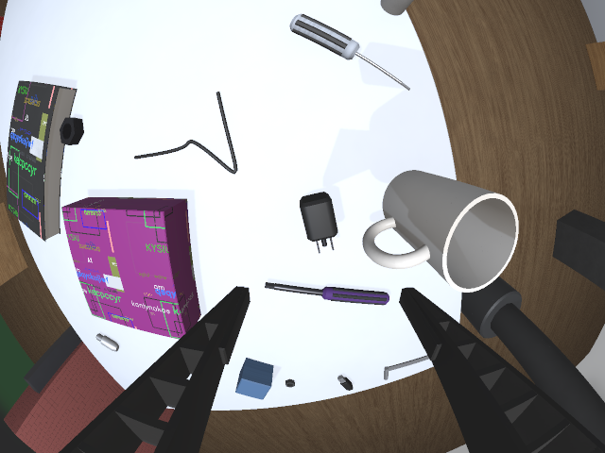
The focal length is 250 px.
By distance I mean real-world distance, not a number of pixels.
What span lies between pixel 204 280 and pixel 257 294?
6.3 centimetres

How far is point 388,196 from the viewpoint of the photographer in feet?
0.708

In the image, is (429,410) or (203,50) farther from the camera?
(429,410)

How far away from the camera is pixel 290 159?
0.218 m

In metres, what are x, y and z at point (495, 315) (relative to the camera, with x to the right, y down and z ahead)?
(0.281, 0.130, 0.262)

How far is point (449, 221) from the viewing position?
0.122 m

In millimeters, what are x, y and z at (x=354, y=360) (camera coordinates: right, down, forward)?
(72, 188, 302)

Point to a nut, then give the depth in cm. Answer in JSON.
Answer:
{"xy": [289, 383], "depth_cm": 31.6}

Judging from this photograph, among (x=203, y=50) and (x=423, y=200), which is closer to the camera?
(x=423, y=200)

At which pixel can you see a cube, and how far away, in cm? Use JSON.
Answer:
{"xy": [254, 378], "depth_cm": 26.8}

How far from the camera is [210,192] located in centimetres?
22.6

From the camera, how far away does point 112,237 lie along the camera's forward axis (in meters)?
0.187

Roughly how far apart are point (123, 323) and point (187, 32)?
0.329 m

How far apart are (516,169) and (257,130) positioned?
1308 millimetres

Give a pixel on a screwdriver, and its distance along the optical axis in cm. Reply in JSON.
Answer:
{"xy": [337, 293], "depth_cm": 24.8}

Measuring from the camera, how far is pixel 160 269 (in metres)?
0.197

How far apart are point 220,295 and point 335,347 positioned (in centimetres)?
16.0

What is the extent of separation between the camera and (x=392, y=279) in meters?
0.260

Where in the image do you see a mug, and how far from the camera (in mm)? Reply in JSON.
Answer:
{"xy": [435, 222], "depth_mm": 135}

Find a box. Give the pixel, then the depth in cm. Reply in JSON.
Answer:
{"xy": [135, 261], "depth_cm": 19.5}

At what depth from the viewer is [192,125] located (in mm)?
204

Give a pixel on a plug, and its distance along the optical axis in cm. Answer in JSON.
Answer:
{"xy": [319, 218], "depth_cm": 20.0}
